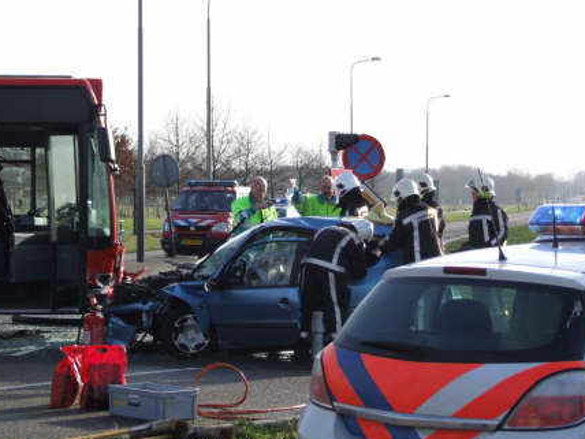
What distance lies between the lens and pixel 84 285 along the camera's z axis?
1462 centimetres

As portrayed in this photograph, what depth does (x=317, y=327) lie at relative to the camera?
402 inches

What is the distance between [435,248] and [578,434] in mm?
6615

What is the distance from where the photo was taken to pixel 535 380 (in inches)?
187

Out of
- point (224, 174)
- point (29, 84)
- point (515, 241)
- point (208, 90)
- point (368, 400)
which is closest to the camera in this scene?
point (368, 400)

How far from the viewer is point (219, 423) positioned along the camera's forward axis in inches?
346

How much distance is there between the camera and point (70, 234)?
15.0 m

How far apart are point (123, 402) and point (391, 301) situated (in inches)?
153

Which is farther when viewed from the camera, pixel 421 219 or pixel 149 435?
pixel 421 219

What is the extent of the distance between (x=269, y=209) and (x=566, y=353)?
11.1 m

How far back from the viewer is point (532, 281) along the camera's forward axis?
5137mm

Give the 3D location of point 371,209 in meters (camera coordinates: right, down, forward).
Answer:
(1.07, -0.13, 15.61)

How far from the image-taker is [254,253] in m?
12.4

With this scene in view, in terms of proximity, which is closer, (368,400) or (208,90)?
(368,400)

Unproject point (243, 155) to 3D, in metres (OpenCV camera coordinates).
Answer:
(-2.30, -3.05, 54.60)

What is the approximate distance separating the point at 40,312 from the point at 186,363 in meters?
3.03

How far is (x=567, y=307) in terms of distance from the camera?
498 centimetres

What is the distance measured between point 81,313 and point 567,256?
10.1m

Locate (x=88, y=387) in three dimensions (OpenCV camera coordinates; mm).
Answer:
(-1685, 1387, 9454)

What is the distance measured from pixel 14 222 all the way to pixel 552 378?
1220 centimetres

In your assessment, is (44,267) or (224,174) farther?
(224,174)

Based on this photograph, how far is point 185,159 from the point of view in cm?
5638

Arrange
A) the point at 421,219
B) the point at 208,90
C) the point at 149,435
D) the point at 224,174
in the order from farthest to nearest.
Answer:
the point at 224,174, the point at 208,90, the point at 421,219, the point at 149,435
